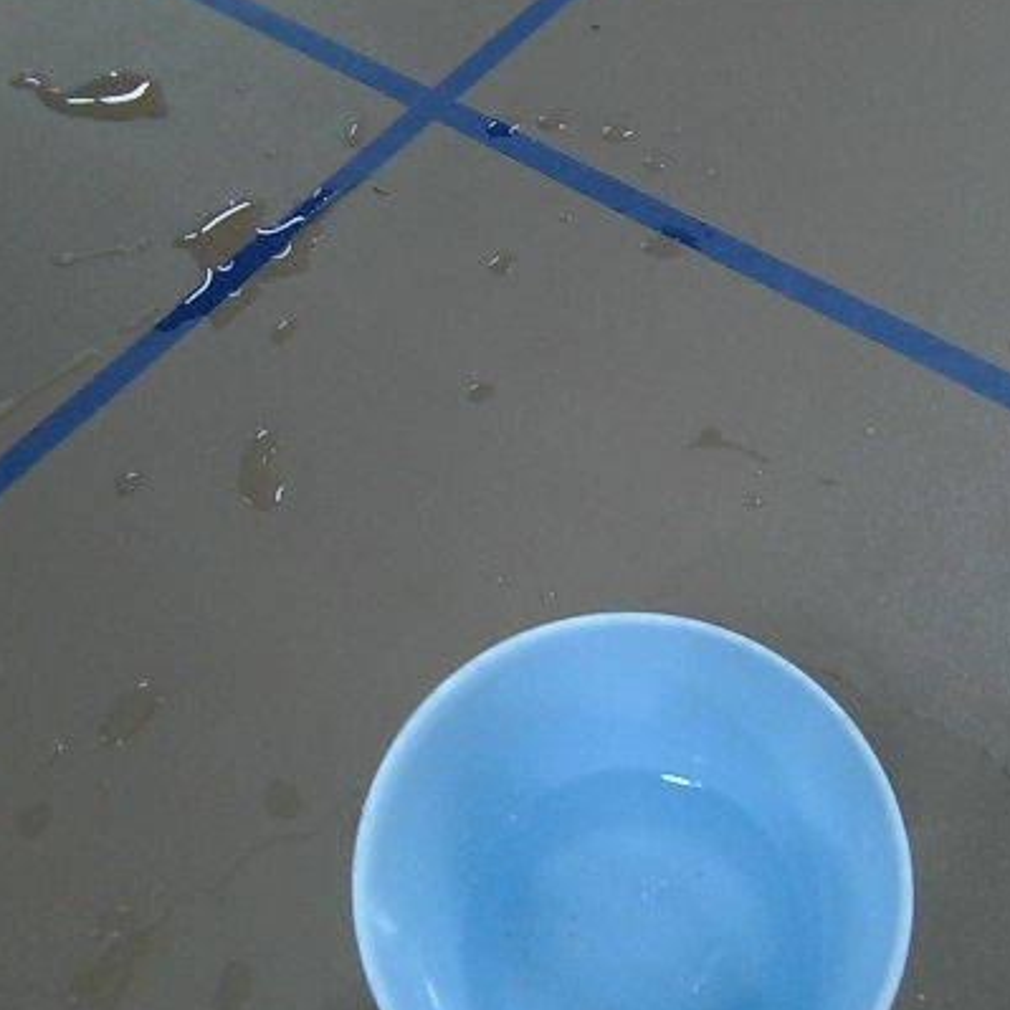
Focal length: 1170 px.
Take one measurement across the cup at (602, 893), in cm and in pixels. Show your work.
Real span ≈ 7.9 cm
Opposite edges: (353, 893), (910, 893)
Apparent span = 910 - 353 = 557 px
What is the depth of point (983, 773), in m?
0.244
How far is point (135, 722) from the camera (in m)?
0.266
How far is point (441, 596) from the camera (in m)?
0.276
